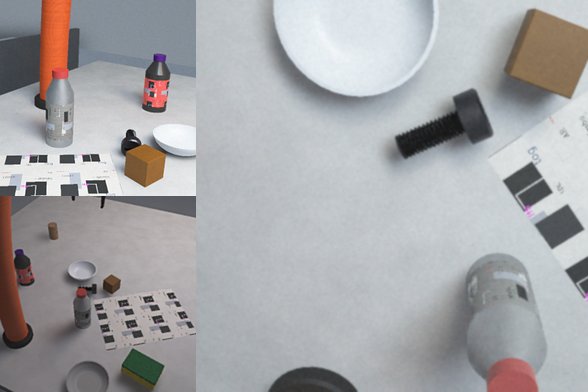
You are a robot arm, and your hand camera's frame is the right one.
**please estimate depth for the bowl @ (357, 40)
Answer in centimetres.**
~40.7 centimetres

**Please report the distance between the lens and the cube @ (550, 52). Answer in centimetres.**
~35.4 centimetres

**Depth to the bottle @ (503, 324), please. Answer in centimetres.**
~34.7 centimetres

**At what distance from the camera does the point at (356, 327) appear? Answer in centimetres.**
~48.3 centimetres

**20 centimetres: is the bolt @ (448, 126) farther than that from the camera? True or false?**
true

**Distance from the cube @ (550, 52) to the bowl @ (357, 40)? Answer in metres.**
~0.139 metres

